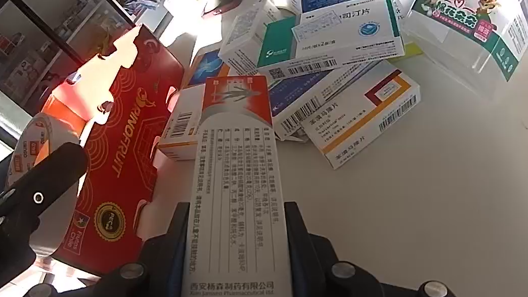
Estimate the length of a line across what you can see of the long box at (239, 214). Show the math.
True size ~ 3.3 cm
Endpoints: (189, 214), (283, 214)
Apparent size = 283 - 189 = 94 px
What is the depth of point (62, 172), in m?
0.129
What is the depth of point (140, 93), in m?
0.327
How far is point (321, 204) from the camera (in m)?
0.201
